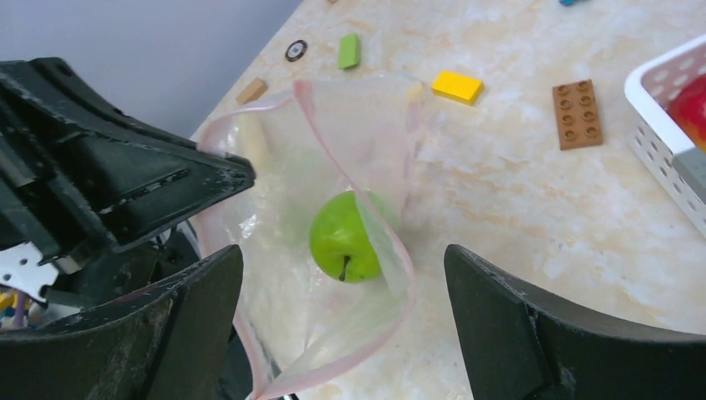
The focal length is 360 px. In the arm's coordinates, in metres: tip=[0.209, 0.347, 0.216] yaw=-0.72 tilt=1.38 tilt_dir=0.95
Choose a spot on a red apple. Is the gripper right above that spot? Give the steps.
Red apple: at (687, 107)
Spot straight below the gripper: (453, 324)
Error right in the image ≈ 0.183 m
Error up in the image ≈ 0.110 m
Image right, in the arm's axes = (cos(yaw), sin(yaw)) = (cos(-0.72), sin(-0.72)) = (0.752, -0.659)
Image up, in the arm's axes = (-sin(yaw), cos(yaw)) = (0.659, 0.752)
Move = error right · image right + error up · image up = 0.183 · (0.752, -0.659) + 0.110 · (0.659, 0.752) = (0.210, -0.038) m
Target = tip + move = (0.209, 0.347) + (0.210, -0.038) = (0.419, 0.309) m
Distance to move = √(0.210² + (-0.038)²) = 0.213 m
Lined up (within 0.02 m)? 0.213 ≥ 0.02, so no
